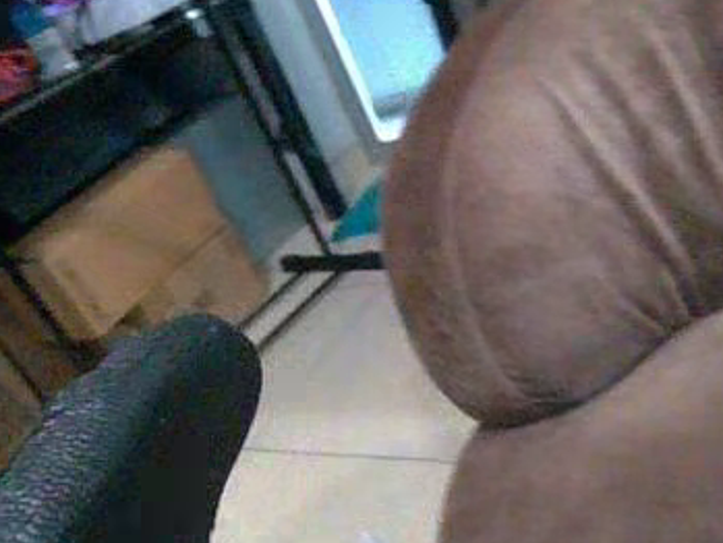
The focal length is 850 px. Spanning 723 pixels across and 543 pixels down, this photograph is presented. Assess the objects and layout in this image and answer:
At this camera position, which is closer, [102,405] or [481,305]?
[102,405]

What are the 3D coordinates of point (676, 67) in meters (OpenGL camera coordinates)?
(0.265, 0.172, -0.693)

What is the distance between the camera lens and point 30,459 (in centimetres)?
7.0

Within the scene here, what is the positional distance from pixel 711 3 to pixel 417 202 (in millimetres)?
297

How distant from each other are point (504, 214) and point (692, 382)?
0.662 ft

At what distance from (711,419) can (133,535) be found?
59.3 centimetres

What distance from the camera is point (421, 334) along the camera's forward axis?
697 mm

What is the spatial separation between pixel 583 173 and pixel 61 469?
2.165 ft

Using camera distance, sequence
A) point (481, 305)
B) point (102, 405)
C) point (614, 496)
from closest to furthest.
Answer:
point (102, 405) < point (614, 496) < point (481, 305)

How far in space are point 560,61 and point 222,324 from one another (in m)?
0.65

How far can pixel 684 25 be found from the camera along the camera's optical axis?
27.21 inches

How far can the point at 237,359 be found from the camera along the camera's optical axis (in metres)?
0.10

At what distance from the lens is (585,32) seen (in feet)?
2.31

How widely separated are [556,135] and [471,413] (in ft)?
0.82

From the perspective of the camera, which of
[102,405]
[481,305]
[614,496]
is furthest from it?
[481,305]

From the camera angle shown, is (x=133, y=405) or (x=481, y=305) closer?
(x=133, y=405)

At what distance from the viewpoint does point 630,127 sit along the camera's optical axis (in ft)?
2.28

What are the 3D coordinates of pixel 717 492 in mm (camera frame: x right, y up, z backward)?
(230, -143, -522)

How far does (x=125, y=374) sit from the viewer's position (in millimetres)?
82

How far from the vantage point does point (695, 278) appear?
28.42 inches

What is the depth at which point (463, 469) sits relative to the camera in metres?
0.72

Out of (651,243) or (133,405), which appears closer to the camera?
(133,405)

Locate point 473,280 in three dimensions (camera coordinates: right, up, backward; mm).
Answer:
(89, -7, -663)
